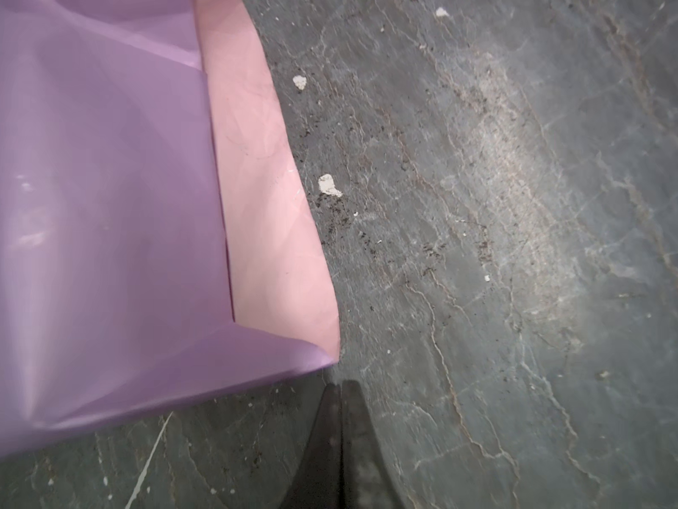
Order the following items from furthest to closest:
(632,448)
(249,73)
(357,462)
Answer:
(249,73) → (632,448) → (357,462)

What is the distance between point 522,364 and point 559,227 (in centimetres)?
5.4

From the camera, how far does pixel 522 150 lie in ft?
0.39

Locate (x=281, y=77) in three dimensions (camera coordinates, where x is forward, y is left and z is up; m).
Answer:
(0.141, 0.029, 0.084)

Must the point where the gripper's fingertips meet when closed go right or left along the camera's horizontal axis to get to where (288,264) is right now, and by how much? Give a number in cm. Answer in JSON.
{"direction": "left", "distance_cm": 2.4}

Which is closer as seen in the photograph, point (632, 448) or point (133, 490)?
point (632, 448)

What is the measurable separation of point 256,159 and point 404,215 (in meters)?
0.08

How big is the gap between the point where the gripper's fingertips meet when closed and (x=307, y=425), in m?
0.04

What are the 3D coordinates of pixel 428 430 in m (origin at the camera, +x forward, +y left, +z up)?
(0.121, -0.037, -0.068)

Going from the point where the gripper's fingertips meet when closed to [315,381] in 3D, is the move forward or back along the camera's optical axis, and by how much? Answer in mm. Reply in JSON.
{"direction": "forward", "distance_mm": 35}

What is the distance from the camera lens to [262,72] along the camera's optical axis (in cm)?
14.2

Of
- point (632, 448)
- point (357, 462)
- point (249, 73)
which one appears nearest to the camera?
point (357, 462)

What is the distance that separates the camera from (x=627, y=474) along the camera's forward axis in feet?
0.35

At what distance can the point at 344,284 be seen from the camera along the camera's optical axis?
0.13 meters

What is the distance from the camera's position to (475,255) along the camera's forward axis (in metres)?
0.12

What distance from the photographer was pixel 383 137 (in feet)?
0.42

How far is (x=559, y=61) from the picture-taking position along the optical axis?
116mm

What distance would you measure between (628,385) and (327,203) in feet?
0.45

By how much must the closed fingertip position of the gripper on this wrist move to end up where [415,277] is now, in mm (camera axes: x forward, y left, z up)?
(28, -33, 38)

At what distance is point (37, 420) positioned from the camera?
0.07 meters

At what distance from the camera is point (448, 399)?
0.12 meters

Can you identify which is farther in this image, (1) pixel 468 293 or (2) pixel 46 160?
(1) pixel 468 293

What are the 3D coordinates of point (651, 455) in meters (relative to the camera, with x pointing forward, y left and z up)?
(0.105, -0.114, -0.068)

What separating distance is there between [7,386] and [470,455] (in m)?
0.14

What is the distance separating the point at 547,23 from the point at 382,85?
0.241ft

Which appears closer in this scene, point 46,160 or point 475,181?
point 46,160

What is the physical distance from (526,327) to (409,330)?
0.05 m
